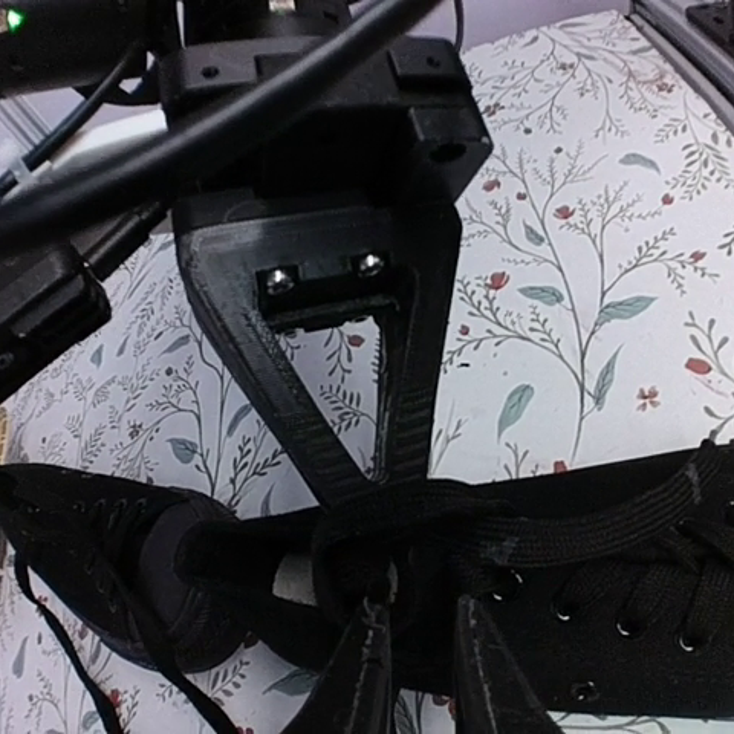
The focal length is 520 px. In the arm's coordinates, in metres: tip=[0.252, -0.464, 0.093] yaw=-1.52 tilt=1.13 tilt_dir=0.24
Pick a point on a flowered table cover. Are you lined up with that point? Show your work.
Flowered table cover: at (647, 306)
Going straight down, the gripper lands at: (517, 652)
Offset right in the picture ~ 0.074 m
Offset up in the picture ~ 0.132 m
Picture right, in the arm's axes = (cos(yaw), sin(yaw)) = (cos(-1.52), sin(-1.52)) = (0.051, -0.999)
Picture up, in the arm's axes = (-sin(yaw), cos(yaw)) = (0.999, 0.051)
Move = offset right * picture right + offset up * picture up = 0.074 * (0.051, -0.999) + 0.132 * (0.999, 0.051) = (0.136, -0.067) m
Target = tip + move = (0.252, -0.464) + (0.136, -0.067) = (0.388, -0.531) m
Length of the move = sqrt(0.136**2 + (-0.067)**2) = 0.152 m
Lined up (within 0.02 m)? 0.152 >= 0.02, so no
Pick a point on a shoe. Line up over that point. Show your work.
Shoe: at (711, 581)
Going straight down, the gripper lands at: (517, 652)
Offset right in the picture ~ 0.061 m
Offset up in the picture ~ 0.005 m
Picture right, in the arm's axes = (cos(yaw), sin(yaw)) = (cos(-1.52), sin(-1.52)) = (0.051, -0.999)
Picture up, in the arm's axes = (-sin(yaw), cos(yaw)) = (0.999, 0.051)
Move = offset right * picture right + offset up * picture up = 0.061 * (0.051, -0.999) + 0.005 * (0.999, 0.051) = (0.008, -0.061) m
Target = tip + move = (0.252, -0.464) + (0.008, -0.061) = (0.260, -0.525) m
Length of the move = sqrt(0.008**2 + (-0.061)**2) = 0.062 m
Lined up before moving (within 0.02 m)? 0.062 >= 0.02, so no
